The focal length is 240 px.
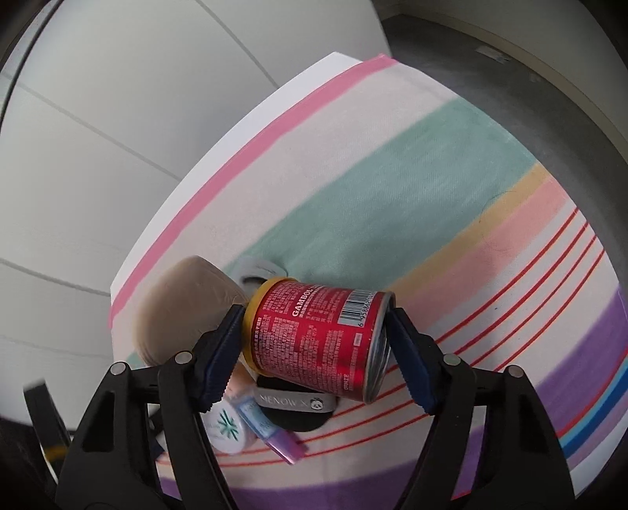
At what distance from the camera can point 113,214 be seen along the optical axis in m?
0.688

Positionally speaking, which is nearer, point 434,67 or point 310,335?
point 310,335

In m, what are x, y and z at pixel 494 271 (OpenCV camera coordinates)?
(0.093, 0.012, 0.099)

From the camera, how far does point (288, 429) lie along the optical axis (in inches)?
4.65

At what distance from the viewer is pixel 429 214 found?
12.4cm

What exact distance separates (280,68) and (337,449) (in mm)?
859

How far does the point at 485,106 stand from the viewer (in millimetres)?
538

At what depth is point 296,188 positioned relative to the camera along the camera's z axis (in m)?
0.172

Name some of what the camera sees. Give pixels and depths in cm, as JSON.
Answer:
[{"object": "purple tube", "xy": [274, 431], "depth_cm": 12.1}, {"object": "red can", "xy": [317, 332], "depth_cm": 8.9}]

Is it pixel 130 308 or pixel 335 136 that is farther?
pixel 130 308

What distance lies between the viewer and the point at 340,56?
203 mm

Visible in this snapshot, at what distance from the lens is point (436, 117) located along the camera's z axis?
0.136m

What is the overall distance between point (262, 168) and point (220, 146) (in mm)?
91

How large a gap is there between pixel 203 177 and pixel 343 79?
17.9 centimetres

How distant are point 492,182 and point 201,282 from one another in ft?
0.559

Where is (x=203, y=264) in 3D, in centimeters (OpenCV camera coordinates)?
(-5.8, 0.8, 11.6)

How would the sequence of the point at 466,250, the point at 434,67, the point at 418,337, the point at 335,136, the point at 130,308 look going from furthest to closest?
the point at 434,67 → the point at 130,308 → the point at 335,136 → the point at 466,250 → the point at 418,337

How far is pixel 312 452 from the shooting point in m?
0.112
